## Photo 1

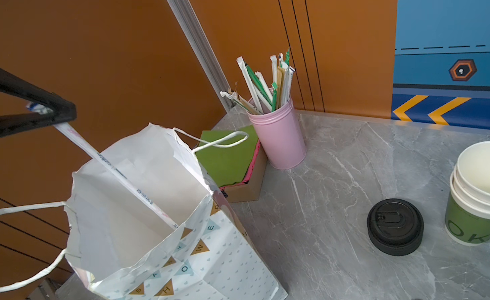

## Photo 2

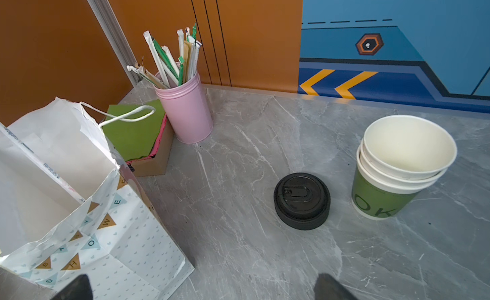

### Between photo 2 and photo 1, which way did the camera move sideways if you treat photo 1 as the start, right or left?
right

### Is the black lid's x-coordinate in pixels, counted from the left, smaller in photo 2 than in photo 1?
yes

